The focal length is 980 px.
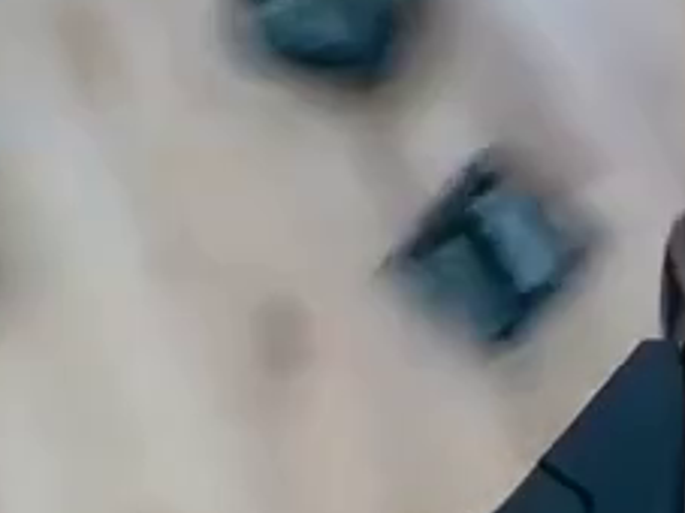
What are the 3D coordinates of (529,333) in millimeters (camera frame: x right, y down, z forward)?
(76, 32, 395)

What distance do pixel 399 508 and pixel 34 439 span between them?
0.545ft

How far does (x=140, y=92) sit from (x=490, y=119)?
165 mm

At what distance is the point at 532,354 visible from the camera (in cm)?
39.5

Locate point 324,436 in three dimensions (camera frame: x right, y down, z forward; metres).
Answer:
(-0.005, 0.074, 0.423)

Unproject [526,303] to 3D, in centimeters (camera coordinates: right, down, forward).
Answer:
(7.2, 1.9, 37.9)

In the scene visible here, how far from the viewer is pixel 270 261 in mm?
442

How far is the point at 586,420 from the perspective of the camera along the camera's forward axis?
0.080 metres

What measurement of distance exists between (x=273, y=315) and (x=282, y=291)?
11 millimetres

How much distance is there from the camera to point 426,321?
0.413 meters

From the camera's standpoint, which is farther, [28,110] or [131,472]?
[28,110]

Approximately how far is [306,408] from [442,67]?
15.6 centimetres

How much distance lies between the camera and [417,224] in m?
0.419

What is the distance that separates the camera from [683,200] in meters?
0.379

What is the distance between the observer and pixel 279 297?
439 millimetres

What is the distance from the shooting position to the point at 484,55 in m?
0.419

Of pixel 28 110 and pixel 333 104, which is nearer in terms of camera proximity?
pixel 333 104

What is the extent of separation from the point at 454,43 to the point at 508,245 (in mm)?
100

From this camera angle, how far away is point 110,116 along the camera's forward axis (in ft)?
1.581

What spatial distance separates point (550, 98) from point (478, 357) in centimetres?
11.4
